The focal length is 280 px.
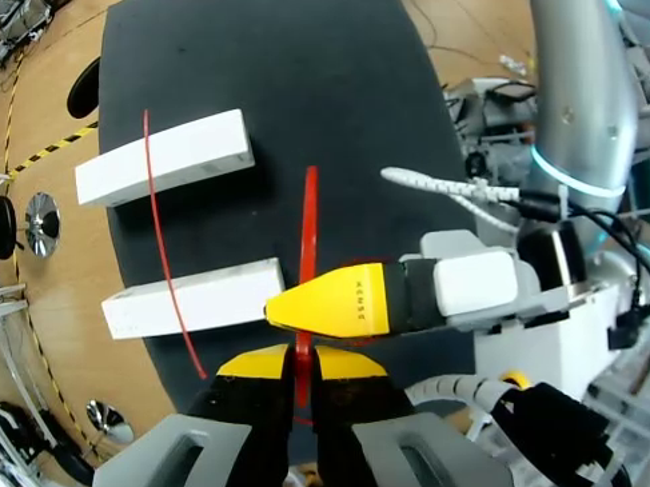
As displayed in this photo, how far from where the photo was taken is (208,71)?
0.41m

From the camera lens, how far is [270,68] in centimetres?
43.2

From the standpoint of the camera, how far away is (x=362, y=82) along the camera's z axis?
46.0cm

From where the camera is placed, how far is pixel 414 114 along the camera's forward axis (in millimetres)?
480

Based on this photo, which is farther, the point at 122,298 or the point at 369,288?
the point at 122,298

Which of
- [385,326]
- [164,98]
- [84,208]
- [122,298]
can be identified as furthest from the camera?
[84,208]

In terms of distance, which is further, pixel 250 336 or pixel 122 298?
pixel 250 336

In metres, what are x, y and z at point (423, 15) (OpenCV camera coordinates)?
(0.650, -1.400, 1.255)

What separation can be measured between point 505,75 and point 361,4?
5.275 feet

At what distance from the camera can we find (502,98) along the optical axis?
926 mm

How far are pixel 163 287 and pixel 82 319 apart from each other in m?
1.39

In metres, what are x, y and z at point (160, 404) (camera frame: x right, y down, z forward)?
(-0.908, 0.944, 1.220)

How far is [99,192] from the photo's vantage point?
305 mm

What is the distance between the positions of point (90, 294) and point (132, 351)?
0.39 meters

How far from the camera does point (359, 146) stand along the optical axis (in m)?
0.47

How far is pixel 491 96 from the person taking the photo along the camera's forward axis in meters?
0.98

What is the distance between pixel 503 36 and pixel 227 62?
2.16m
